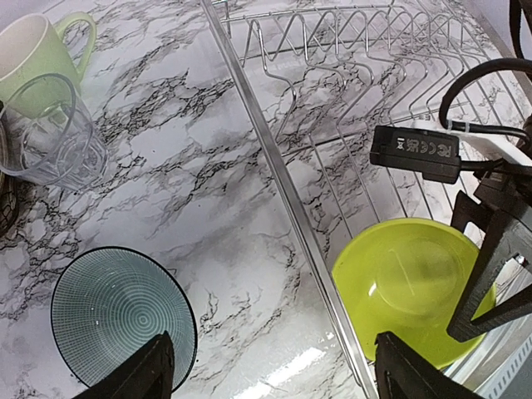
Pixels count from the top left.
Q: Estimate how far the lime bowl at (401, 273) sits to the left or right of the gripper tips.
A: 95 mm right
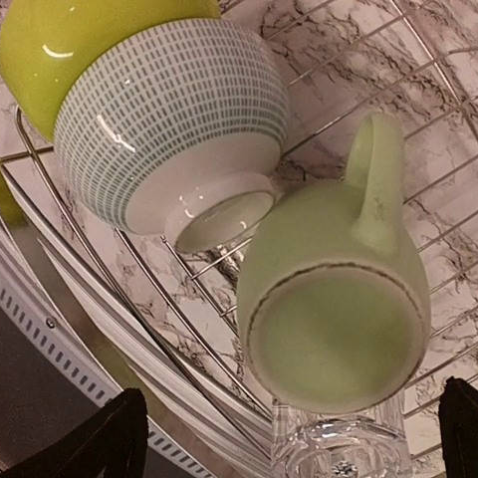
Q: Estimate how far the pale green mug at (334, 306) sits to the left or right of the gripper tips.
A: 11 mm right
